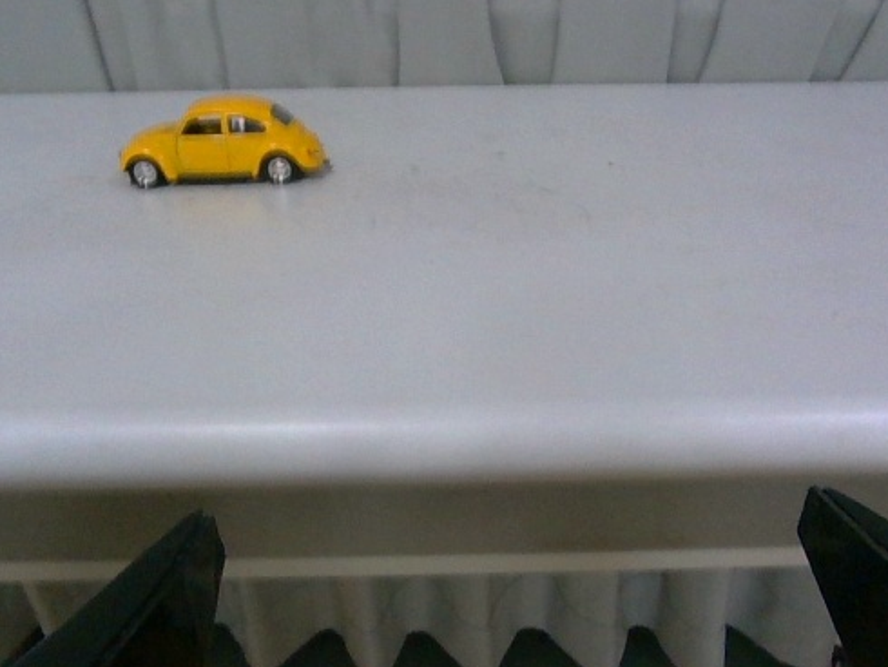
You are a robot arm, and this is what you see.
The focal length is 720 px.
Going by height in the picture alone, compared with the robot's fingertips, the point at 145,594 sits lower.
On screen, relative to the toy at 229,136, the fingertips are lower.
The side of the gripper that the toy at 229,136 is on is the left.
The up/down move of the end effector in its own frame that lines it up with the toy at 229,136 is 34 mm down.
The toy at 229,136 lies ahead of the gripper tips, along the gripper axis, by 360 mm.
